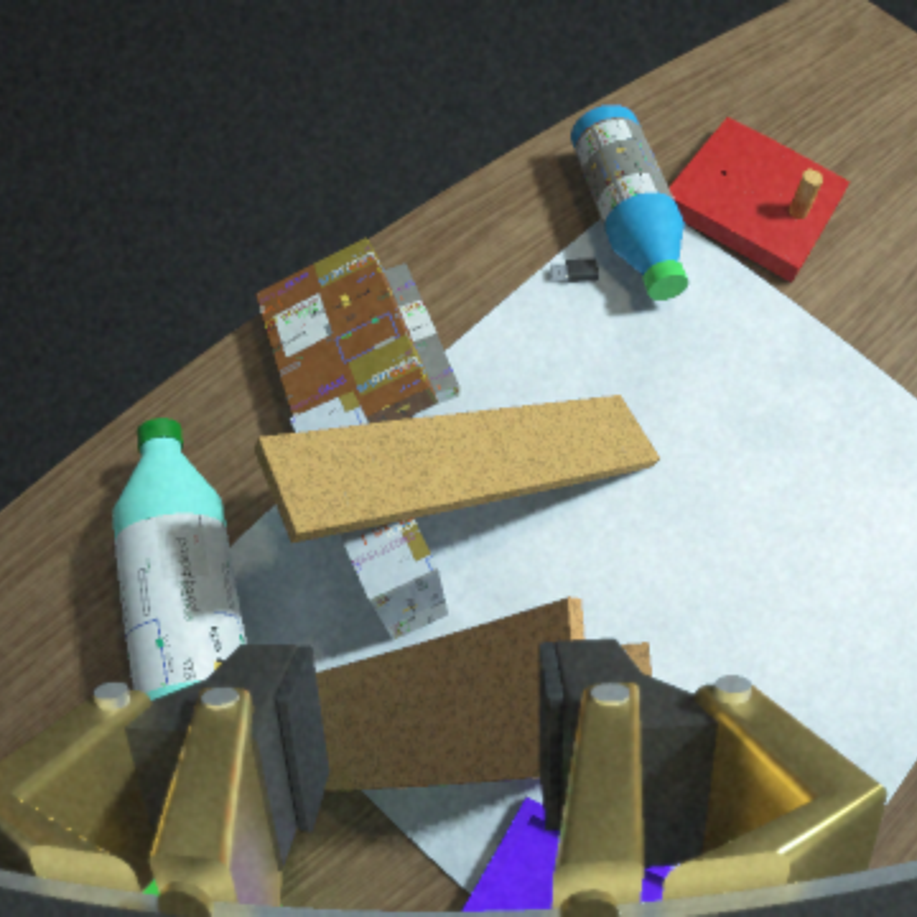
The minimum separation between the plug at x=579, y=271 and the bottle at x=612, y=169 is 1.4 cm.
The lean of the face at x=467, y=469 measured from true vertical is 58 deg.
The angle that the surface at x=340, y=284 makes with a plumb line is 78 deg.
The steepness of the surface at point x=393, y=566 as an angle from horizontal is 0 deg.
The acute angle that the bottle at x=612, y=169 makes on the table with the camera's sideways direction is 79 deg.
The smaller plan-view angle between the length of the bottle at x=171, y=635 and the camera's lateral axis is 75 deg.
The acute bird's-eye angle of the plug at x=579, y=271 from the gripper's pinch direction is 4 deg.
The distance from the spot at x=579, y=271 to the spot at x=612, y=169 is 8.0 cm.
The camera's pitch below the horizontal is 66 deg.
